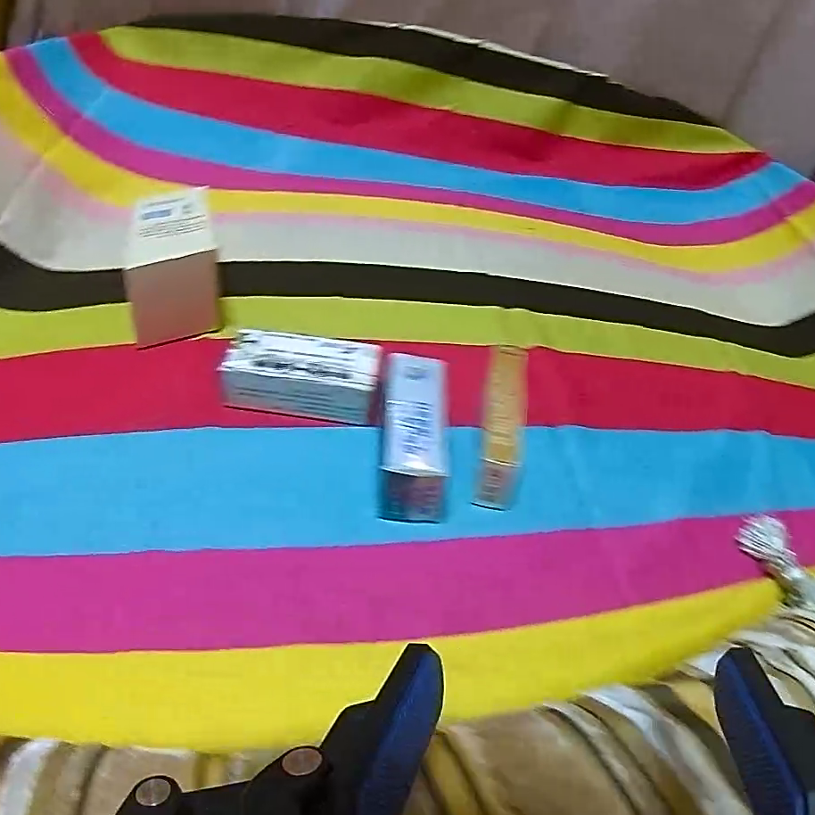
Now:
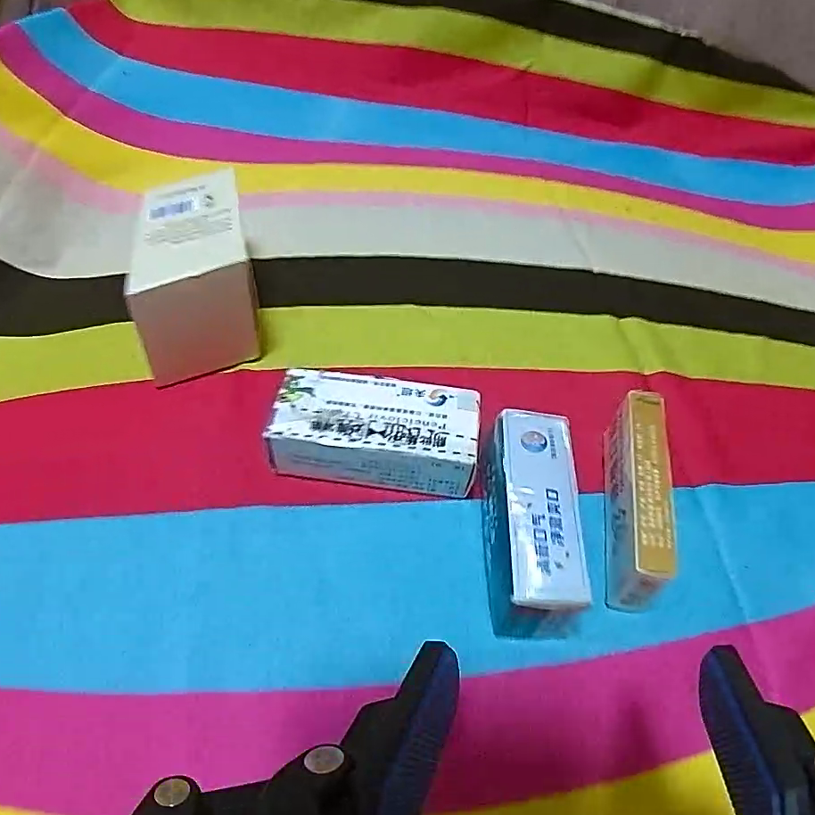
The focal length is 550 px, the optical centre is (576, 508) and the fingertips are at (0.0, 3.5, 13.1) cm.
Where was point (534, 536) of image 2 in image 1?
[406, 431]
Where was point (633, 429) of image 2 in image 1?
[494, 370]
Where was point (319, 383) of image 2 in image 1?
[262, 338]
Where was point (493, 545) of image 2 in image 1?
[381, 450]
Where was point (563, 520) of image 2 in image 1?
[431, 423]
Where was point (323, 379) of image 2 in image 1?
[265, 335]
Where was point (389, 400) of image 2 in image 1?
[312, 349]
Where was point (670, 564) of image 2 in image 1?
[513, 459]
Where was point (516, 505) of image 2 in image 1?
[395, 412]
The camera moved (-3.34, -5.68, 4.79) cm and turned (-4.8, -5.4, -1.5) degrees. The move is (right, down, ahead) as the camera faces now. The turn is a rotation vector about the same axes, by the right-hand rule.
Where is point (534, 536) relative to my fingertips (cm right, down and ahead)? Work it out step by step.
In image 1: (406, 431)
Lens distortion: small
Without the rotation = (406, 431) rotated by (4.8, 5.4, 1.5) degrees = (462, 382)
Parallax in y = 382 - 536 = -154 px
Pixels from centre = 382 - 508 = -126 px
Depth = (focal length × move down - pixels from centre × move ahead) / parallax = (550 × (-5.68) - (-126) × 4.79) / (-154) = (-3124 - (-603.54)) / (-154) = -2520.46 / (-154) = 16.4 cm
Right of the camera = (x - centre x) × depth / focal length = (534 - 576) × 16.4 / 550 = -1.3 cm
Down from the camera = (y - centre y) × depth / focal length = (536 - 508) × 16.4 / 550 = 0.8 cm
Offset = (right, down, depth) - fingertips = (-1.3, 0.8, 16.4) - (0.0, 3.5, 13.1) = (-1.3, -2.7, 3.3) cm
Between the fingers? no
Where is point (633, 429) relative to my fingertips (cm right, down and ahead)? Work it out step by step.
In image 1: (494, 370)
Lens distortion: small
Without the rotation = (494, 370) rotated by (4.8, 5.4, 1.5) degrees = (549, 320)
Parallax in y = 320 - 429 = -109 px
Pixels from centre = 320 - 508 = -188 px
Depth = (focal length × move down - pixels from centre × move ahead) / parallax = (550 × (-5.68) - (-188) × 4.79) / (-109) = (-3124 - (-900.52)) / (-109) = -2223.48 / (-109) = 20.4 cm
Right of the camera = (x - centre x) × depth / focal length = (633 - 576) × 20.4 / 550 = 2.1 cm
Down from the camera = (y - centre y) × depth / focal length = (429 - 508) × 20.4 / 550 = -2.9 cm
Offset = (right, down, depth) - fingertips = (2.1, -2.9, 20.4) - (0.0, 3.5, 13.1) = (2.1, -6.4, 7.3) cm
Between the fingers? no
